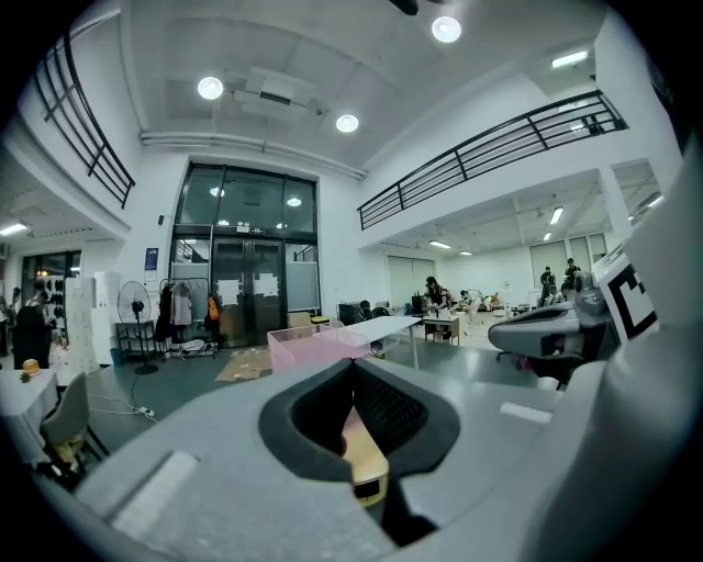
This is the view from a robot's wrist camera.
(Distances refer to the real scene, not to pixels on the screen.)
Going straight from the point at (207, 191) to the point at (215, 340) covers 11.1 ft.
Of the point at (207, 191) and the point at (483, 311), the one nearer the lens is the point at (207, 191).
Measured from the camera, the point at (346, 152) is 13.6 ft away.
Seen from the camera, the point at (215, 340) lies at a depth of 9.1 ft.
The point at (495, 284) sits 17.3 ft from the camera.
